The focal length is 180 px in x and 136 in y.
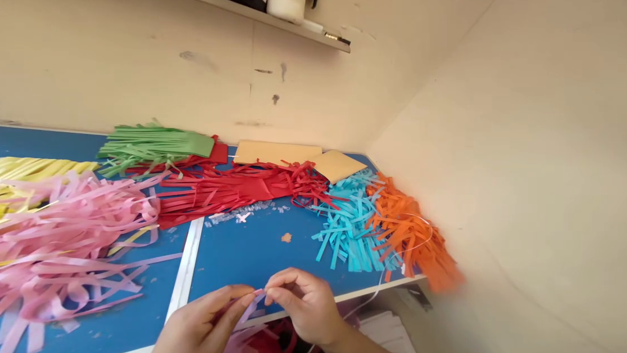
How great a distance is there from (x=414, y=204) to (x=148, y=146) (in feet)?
2.517

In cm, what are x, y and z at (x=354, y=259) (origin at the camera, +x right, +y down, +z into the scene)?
(9.1, 24.4, 38.1)

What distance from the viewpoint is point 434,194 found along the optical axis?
0.616 meters

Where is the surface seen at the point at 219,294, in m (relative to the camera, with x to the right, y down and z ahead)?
(-0.103, 0.173, 0.191)

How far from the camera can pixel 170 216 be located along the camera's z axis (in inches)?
14.08

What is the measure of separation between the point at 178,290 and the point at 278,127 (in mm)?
572

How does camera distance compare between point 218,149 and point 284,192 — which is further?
point 218,149

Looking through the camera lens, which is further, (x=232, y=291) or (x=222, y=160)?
(x=222, y=160)

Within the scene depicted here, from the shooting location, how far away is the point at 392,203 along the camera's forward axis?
500 mm

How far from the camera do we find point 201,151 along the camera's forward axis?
50.4 cm

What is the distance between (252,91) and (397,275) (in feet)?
2.273

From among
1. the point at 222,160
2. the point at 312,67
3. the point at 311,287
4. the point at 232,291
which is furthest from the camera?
the point at 222,160

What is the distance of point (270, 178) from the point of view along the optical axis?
52.6 cm

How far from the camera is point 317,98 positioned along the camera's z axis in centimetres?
54.1

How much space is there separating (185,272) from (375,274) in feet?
1.188

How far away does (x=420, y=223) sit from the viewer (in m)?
0.456

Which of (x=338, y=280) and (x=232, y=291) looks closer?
(x=232, y=291)

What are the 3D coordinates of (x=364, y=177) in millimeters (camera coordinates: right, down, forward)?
(170, 5, 586)

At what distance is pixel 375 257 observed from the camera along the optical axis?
0.398 m

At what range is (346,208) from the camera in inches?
18.65

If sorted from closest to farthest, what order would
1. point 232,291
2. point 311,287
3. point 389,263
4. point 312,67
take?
point 232,291 → point 311,287 → point 389,263 → point 312,67

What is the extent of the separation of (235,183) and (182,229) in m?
0.171

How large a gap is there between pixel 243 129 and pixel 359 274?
61.9 centimetres
